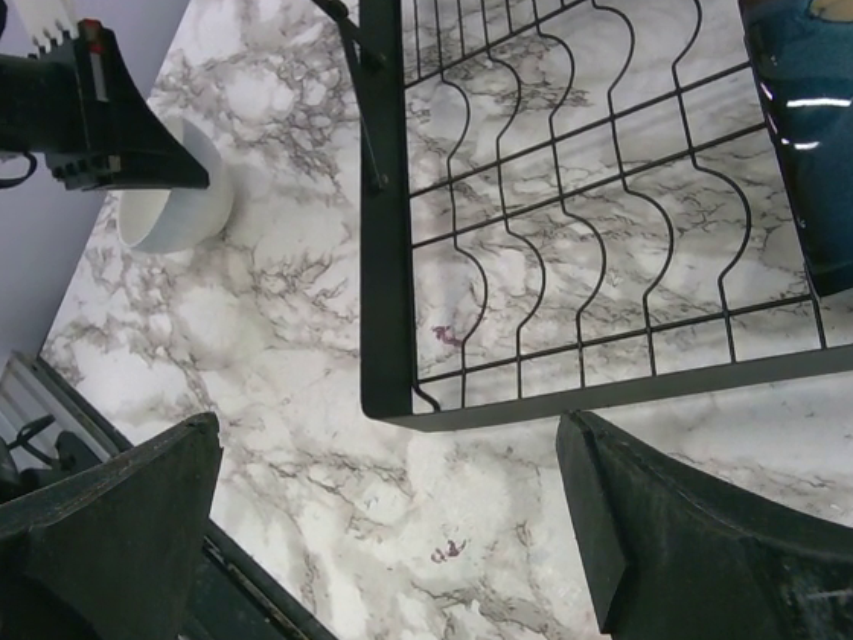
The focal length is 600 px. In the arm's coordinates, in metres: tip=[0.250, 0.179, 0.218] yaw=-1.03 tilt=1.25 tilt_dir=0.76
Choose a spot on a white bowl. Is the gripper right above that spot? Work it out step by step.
White bowl: pixel (159, 221)
Where the gripper would land: (619, 486)
Offset right in the picture ≈ -0.315 m
Offset up in the picture ≈ 0.219 m
Picture right, in the arm's axes = (cos(yaw), sin(yaw)) = (cos(-1.03), sin(-1.03)) = (0.515, -0.857)
Picture up, in the arm's axes = (-sin(yaw), cos(yaw)) = (0.857, 0.515)
Move = offset right × picture right + offset up × picture up = -0.315 × (0.515, -0.857) + 0.219 × (0.857, 0.515) = (0.025, 0.383) m
New position = tip + move = (0.250, 0.179) + (0.025, 0.383) = (0.275, 0.562) m
Length of the move = √(0.025² + 0.383²) = 0.384 m
Lined up (within 0.02 m)? 0.384 ≥ 0.02, so no
